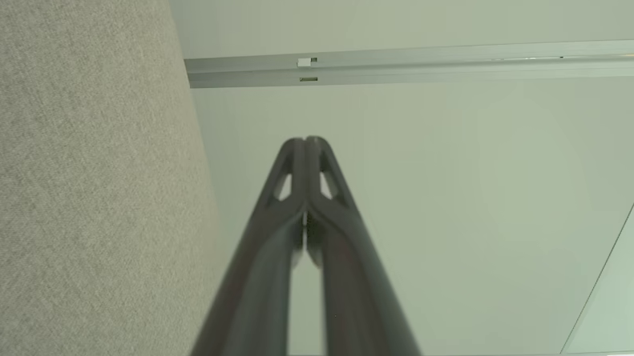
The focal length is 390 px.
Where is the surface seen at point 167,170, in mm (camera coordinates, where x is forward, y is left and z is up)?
(344, 131, 7)

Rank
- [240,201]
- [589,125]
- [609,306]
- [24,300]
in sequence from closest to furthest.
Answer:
[24,300] → [589,125] → [240,201] → [609,306]

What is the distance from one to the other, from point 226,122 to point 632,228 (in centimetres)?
98.6

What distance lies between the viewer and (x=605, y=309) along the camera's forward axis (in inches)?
45.82

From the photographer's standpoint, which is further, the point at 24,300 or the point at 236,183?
the point at 236,183

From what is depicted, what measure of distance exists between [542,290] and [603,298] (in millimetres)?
172

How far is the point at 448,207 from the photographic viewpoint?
94.4 centimetres

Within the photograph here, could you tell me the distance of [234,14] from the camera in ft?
2.153

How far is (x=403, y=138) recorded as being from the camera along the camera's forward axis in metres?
0.821

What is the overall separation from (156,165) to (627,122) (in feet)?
2.869

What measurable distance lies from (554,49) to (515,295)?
739 mm

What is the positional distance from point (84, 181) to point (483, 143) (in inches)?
30.36

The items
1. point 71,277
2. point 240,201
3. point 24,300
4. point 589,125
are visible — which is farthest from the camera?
point 240,201

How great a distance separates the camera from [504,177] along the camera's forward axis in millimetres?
878

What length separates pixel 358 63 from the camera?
71.1 cm

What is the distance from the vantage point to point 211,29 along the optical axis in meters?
0.674

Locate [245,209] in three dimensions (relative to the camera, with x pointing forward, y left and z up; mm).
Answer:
(963, 169, -73)

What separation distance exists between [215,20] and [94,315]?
0.562 metres

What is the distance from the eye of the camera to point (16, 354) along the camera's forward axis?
18.1 cm

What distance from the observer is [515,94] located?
74.3 cm

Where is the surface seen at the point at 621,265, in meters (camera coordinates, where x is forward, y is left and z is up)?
(1.060, -0.783, -0.222)

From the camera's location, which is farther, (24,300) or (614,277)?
(614,277)
